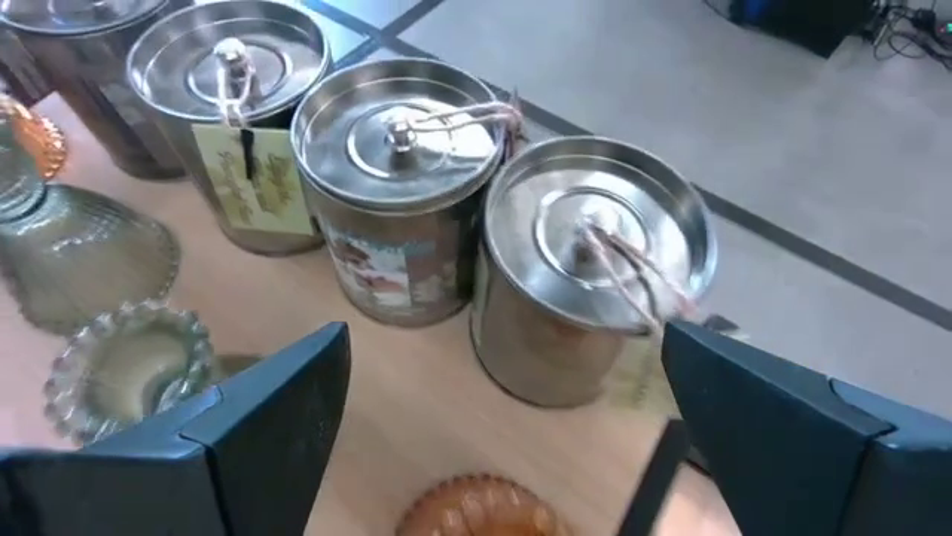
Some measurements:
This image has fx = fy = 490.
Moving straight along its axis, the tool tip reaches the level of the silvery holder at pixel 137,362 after 19 mm.
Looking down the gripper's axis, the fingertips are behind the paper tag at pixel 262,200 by 88 mm.
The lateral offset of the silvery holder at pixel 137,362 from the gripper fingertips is 104 mm to the left.
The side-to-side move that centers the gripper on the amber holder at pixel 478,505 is 9 mm to the left.
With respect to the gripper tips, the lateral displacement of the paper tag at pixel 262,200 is 93 mm to the left.
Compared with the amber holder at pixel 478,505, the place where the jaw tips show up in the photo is higher.
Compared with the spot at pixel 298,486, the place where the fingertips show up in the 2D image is higher.
